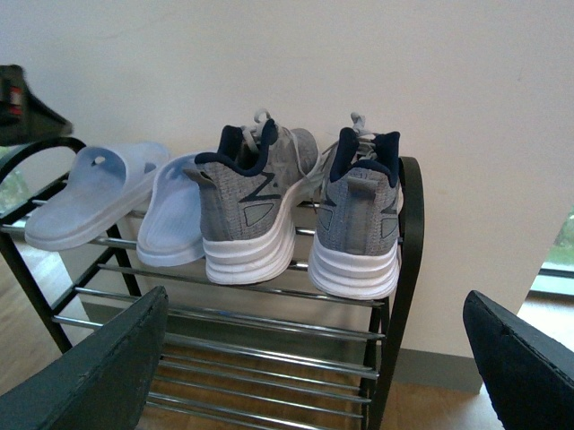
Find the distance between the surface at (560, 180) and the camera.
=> 49.5 centimetres
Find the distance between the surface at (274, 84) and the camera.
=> 50.3 centimetres
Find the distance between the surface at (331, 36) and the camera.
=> 46.0 centimetres
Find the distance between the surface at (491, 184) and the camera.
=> 51.3 centimetres
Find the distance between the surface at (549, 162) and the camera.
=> 48.5 centimetres
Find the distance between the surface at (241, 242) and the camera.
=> 31.5 centimetres
